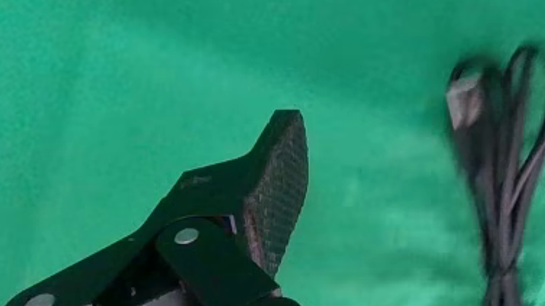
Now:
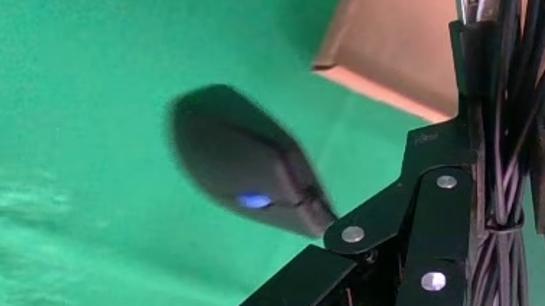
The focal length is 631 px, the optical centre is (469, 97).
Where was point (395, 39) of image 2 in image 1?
out of view
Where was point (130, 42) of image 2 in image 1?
out of view
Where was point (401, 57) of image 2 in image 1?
out of view
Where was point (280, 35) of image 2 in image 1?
out of view
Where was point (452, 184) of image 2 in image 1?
on the gripper
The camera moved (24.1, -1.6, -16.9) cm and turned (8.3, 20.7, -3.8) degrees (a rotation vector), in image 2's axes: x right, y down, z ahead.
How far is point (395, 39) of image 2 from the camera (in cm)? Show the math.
Match in image 1: out of view, so can't triangulate
Estimated depth: about 49.6 cm
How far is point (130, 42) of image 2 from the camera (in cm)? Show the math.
Match in image 1: out of view, so can't triangulate
Estimated depth: about 41.1 cm
